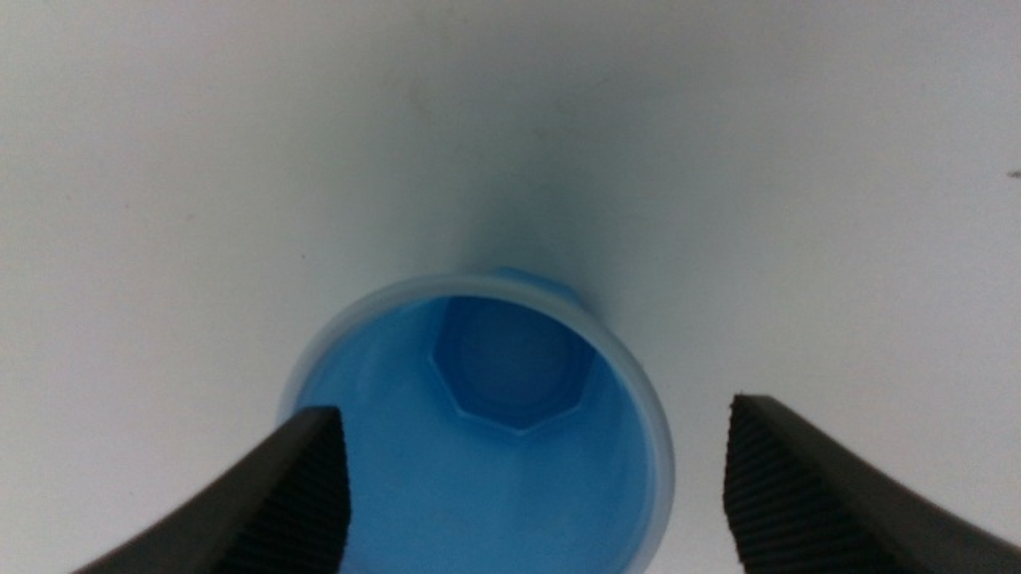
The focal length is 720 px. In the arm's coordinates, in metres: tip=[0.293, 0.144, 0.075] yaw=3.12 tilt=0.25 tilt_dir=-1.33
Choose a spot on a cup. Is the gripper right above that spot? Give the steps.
Cup: pixel (477, 429)
Spot straight below the gripper: (550, 381)
Gap right in the picture ~ -0.019 m
Gap up in the picture ~ -0.012 m
Picture right, in the arm's axes = (cos(yaw), sin(yaw)) = (cos(3.12), sin(3.12)) = (-1.000, 0.022)
Picture up, in the arm's axes = (-sin(yaw), cos(yaw)) = (-0.022, -1.000)
Move = gap right * picture right + gap up * picture up = -0.019 * (-1.000, 0.022) + (-0.012) * (-0.022, -1.000) = (0.019, 0.012) m
New position = tip + move = (0.293, 0.144) + (0.019, 0.012) = (0.312, 0.156) m
Distance to move = sqrt(0.019**2 + 0.012**2) = 0.022 m
Lined up (within 0.02 m)? 0.022 >= 0.02, so no
